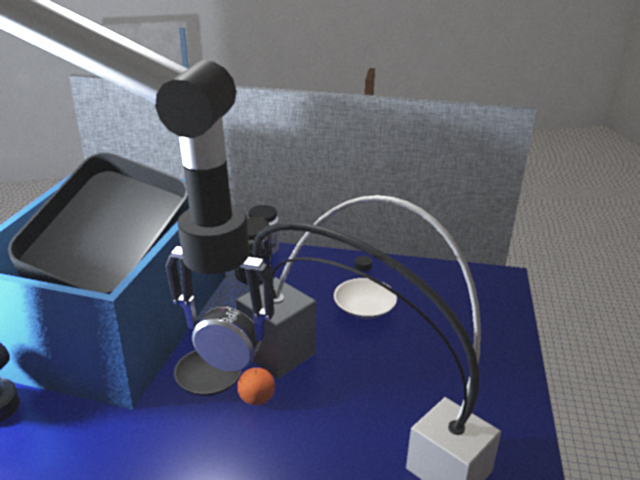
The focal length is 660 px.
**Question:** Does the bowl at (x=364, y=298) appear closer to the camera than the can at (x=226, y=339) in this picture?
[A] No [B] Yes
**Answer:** [A]

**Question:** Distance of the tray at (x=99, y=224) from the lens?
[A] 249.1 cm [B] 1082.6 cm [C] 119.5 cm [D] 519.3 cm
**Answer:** [C]

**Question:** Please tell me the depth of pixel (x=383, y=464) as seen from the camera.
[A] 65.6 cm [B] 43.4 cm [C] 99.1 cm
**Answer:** [C]

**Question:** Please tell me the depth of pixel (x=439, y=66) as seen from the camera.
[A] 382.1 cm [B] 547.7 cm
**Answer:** [A]

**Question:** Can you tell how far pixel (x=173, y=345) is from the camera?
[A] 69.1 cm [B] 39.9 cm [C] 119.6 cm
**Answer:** [C]

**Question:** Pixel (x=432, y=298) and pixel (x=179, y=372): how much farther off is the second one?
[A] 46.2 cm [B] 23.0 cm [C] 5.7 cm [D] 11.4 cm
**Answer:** [B]

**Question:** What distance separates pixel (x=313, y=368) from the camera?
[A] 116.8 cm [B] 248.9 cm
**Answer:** [A]

